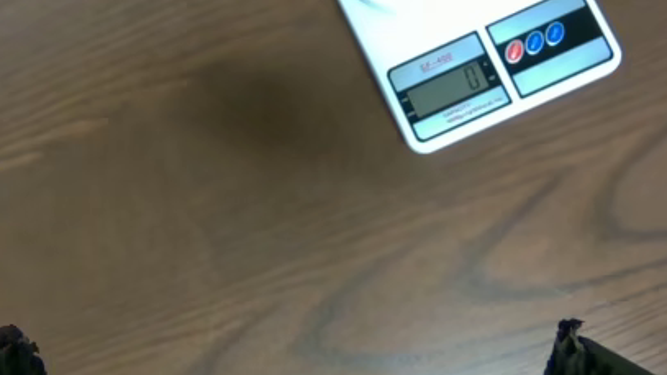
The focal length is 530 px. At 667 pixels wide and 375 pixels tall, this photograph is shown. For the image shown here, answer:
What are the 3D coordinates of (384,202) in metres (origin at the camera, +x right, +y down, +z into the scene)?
(0.034, 0.010, 0.372)

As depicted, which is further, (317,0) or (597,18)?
(317,0)

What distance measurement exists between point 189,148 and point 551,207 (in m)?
0.257

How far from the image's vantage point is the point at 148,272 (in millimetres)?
378

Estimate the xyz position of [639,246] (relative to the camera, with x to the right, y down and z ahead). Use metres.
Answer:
(0.194, 0.037, 0.352)

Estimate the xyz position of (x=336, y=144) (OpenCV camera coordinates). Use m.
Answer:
(0.001, -0.031, 0.382)

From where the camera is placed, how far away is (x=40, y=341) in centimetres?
37.5

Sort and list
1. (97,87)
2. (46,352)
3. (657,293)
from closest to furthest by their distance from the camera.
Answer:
(657,293), (46,352), (97,87)

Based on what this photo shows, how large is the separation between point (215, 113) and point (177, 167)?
4.9cm

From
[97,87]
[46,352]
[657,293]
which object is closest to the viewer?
[657,293]

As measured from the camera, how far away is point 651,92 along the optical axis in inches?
14.53

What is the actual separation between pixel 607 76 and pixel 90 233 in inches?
15.13

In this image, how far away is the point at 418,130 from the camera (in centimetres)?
36.1

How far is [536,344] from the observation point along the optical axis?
0.346 metres

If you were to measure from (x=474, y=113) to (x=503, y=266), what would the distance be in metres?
0.102

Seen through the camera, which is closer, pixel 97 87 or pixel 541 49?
pixel 541 49

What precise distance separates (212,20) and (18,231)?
0.222 metres

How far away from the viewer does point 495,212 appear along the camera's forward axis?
0.364m

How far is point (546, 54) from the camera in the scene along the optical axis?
362mm

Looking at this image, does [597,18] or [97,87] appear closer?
[597,18]

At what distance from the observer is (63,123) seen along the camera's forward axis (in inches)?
16.00

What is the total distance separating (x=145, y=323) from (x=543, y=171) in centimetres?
29.4

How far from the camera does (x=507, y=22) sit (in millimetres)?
365
